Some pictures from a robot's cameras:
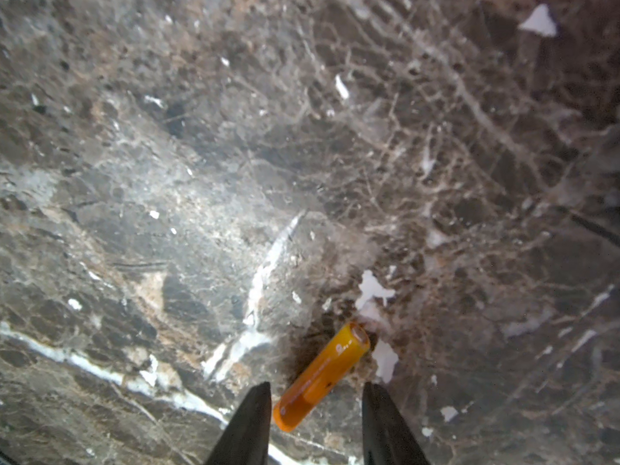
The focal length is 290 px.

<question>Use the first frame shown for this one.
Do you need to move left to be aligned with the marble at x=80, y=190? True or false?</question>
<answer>True</answer>
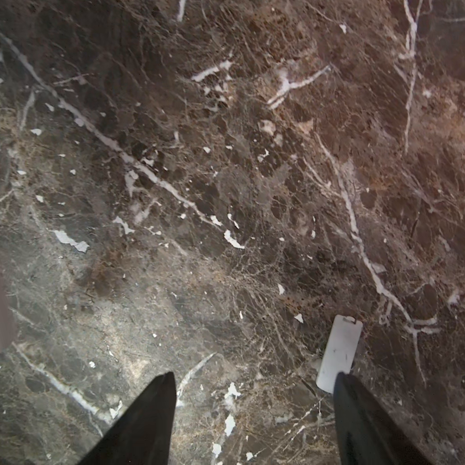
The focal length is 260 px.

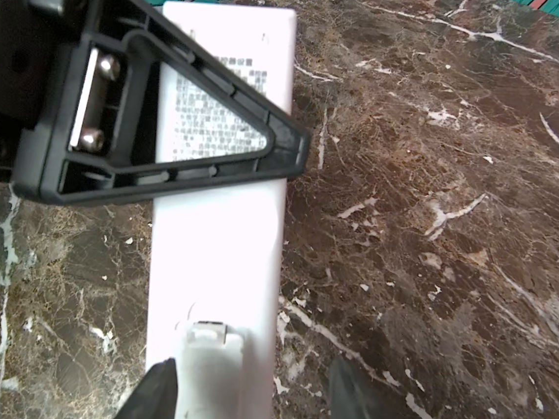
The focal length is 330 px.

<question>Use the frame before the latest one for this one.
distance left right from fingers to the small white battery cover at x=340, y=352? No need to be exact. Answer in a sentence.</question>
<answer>The arm's lateral step to align the jaws with the small white battery cover at x=340, y=352 is 8 cm to the right.</answer>
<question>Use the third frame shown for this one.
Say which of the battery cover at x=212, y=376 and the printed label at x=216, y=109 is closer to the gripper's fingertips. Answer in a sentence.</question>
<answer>Of the battery cover at x=212, y=376 and the printed label at x=216, y=109, the fingers are closer to the battery cover.</answer>
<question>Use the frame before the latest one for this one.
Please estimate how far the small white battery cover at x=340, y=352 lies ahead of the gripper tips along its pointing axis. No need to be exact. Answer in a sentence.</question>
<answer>The small white battery cover at x=340, y=352 lies ahead of the gripper tips, along the gripper axis, by 9 cm.</answer>
